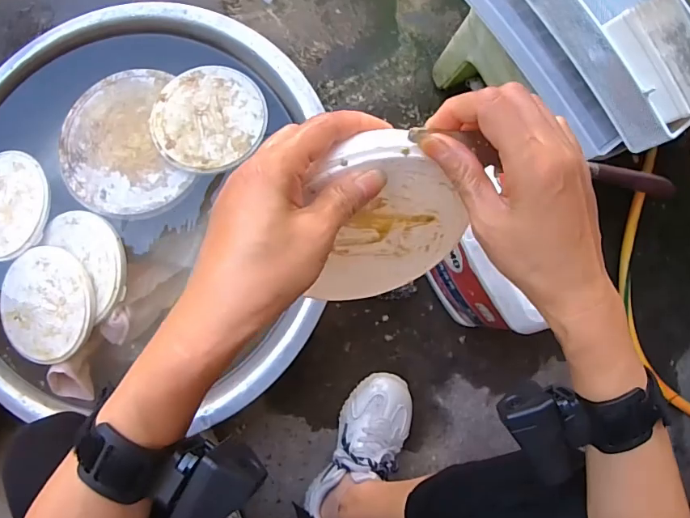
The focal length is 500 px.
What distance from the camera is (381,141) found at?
0.874 feet

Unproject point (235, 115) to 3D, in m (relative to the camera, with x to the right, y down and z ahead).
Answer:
(-0.136, -0.183, 0.598)

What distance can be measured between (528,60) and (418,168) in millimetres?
265

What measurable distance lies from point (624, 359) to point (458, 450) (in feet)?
1.744

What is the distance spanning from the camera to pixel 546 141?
238 millimetres

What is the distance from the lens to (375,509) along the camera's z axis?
0.493 meters

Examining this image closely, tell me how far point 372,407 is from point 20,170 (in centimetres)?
57.3

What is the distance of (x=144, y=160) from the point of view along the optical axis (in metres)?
0.580

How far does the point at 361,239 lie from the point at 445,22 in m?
0.614

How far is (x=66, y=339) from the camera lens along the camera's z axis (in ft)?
1.768

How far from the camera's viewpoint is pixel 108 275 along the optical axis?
55.1 cm

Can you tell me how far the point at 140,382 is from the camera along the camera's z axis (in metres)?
0.205

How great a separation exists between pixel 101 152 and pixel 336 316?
39.3 cm

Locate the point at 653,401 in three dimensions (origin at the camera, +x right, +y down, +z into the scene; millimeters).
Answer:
(175, 75, 233)

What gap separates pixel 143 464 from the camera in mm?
210

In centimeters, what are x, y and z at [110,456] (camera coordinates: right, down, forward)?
(-11.1, 9.0, 20.1)

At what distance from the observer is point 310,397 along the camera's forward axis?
0.691 m
